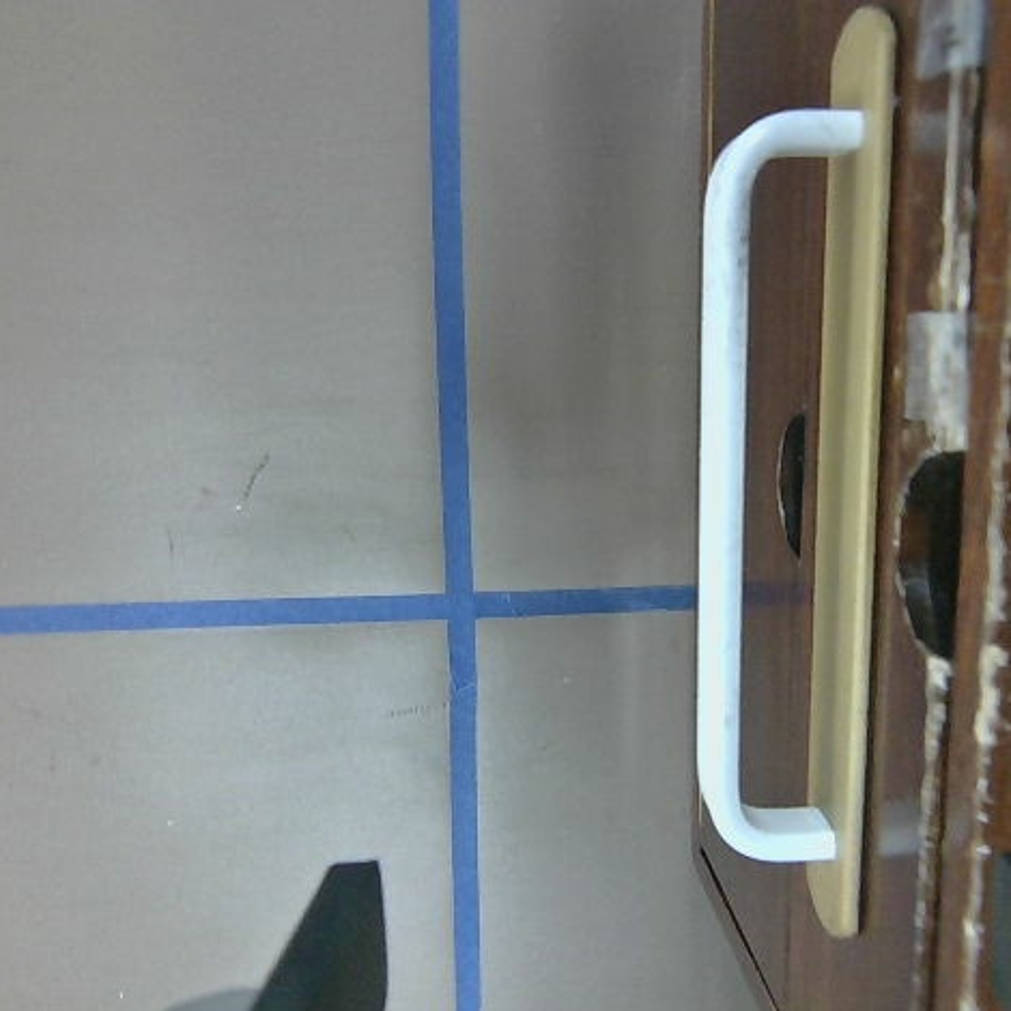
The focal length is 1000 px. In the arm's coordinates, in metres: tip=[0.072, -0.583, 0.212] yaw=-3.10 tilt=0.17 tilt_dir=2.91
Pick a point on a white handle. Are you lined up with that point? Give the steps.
White handle: pixel (719, 495)
Going straight down, the gripper lands at: (544, 582)
Gap right in the picture ≈ 0.024 m
Gap up in the picture ≈ 0.053 m
Picture right, in the arm's axes = (cos(yaw), sin(yaw)) = (cos(-3.10), sin(-3.10)) = (-0.999, -0.042)
Picture up, in the arm's axes = (-sin(yaw), cos(yaw)) = (0.042, -0.999)
Move = gap right · picture right + gap up · picture up = 0.024 · (-0.999, -0.042) + 0.053 · (0.042, -0.999) = (-0.022, -0.054) m
Goal = tip + move = (0.072, -0.583) + (-0.022, -0.054) = (0.050, -0.637) m
Distance to move = √((-0.022)² + (-0.054)²) = 0.058 m
Lined up (within 0.02 m)? 0.058 ≥ 0.02, so no
